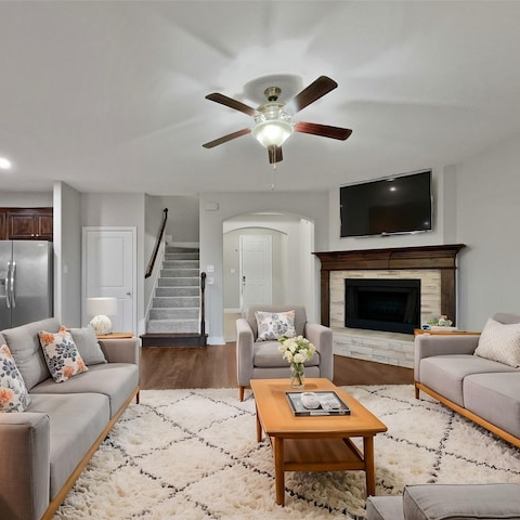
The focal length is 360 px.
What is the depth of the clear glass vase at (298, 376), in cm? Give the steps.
Endpoints: (298, 363), (297, 388)
Actual size: about 19.5 cm
Apparent size = sqrt((298 - 297)^2 + (388 - 363)^2) = 25 px
Depth = focal length * actual size / apparent size = 360 * 19.5 / 25 = 280.8 cm
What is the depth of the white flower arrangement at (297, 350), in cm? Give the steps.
Endpoints: (279, 350), (316, 350)
Actual size: about 27.5 cm
Apparent size = 316 - 279 = 37 px
Depth = focal length * actual size / apparent size = 360 * 27.5 / 37 = 267.6 cm
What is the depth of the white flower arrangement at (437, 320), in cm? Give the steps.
Endpoints: (422, 323), (453, 325)
Actual size: about 35.2 cm
Apparent size = sqrt((453 - 422)^2 + (325 - 323)^2) = 31 px
Depth = focal length * actual size / apparent size = 360 * 35.2 / 31 = 408.8 cm
